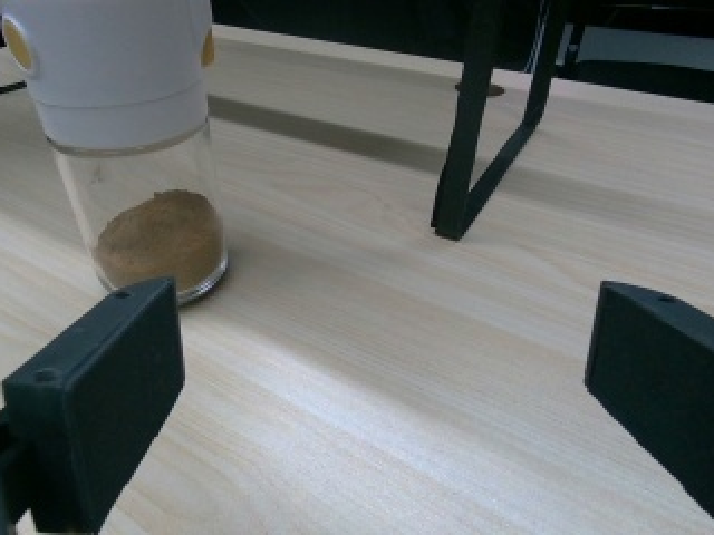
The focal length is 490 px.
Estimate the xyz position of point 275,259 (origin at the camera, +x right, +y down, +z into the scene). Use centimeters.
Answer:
(-5.3, -0.5, 31.4)

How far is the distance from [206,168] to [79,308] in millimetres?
113

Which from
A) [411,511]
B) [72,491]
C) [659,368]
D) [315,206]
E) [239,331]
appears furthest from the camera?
[315,206]

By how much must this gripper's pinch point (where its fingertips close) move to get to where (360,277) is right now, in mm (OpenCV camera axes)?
(-3, 0, 189)

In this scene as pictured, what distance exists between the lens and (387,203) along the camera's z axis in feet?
1.215

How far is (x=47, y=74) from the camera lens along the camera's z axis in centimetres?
19.5

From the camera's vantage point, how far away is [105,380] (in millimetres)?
66

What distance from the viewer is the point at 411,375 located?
242 millimetres

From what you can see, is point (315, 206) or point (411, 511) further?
point (315, 206)

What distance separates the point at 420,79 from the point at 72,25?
1.617 feet

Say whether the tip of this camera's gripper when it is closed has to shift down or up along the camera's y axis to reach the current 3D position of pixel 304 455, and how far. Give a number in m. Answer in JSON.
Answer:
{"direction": "down", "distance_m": 0.074}

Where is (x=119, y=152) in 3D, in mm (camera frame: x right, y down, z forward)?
(-110, -53, 219)

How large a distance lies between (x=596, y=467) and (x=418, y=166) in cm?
27.7

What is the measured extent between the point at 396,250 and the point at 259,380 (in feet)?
0.431

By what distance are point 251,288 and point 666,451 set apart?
239 millimetres

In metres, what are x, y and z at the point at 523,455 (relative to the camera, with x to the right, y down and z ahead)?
(0.071, 0.080, 0.209)

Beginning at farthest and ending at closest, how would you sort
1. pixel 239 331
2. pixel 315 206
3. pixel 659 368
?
pixel 315 206, pixel 239 331, pixel 659 368

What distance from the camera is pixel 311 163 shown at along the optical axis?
417 millimetres

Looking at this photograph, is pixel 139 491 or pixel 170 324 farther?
pixel 139 491

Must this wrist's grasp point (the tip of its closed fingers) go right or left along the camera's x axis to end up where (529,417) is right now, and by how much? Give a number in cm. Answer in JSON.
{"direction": "right", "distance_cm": 7.4}

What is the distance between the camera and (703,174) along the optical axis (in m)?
0.414

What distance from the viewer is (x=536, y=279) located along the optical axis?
0.303m

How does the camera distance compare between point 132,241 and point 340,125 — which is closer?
point 132,241

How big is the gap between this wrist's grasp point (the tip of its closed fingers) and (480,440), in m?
0.132

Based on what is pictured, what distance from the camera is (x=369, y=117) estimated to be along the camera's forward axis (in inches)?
19.87

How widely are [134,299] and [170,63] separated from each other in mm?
163

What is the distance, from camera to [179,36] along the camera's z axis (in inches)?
8.05
